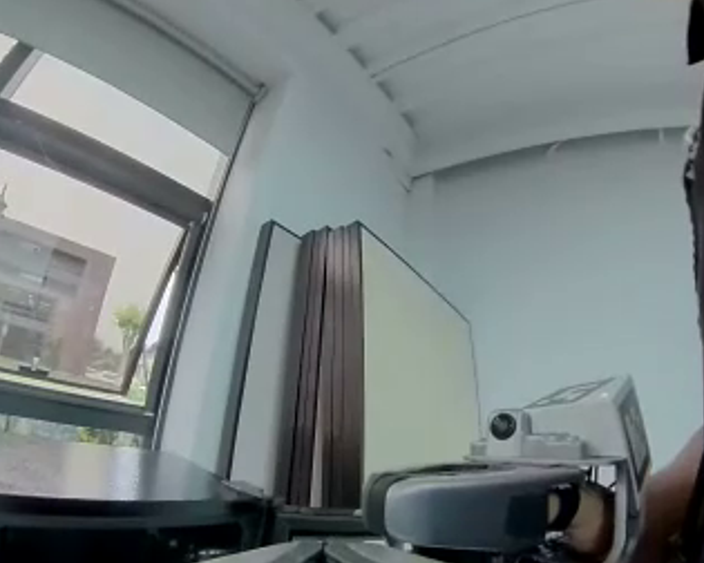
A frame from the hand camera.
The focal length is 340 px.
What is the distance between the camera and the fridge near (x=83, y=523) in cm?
approximately 22 cm
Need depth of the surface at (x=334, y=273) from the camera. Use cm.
approximately 102 cm
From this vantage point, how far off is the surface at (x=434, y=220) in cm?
approximately 197 cm
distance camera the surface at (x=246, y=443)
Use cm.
approximately 83 cm
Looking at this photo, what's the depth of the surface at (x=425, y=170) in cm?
approximately 207 cm
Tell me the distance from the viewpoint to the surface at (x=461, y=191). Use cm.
approximately 196 cm
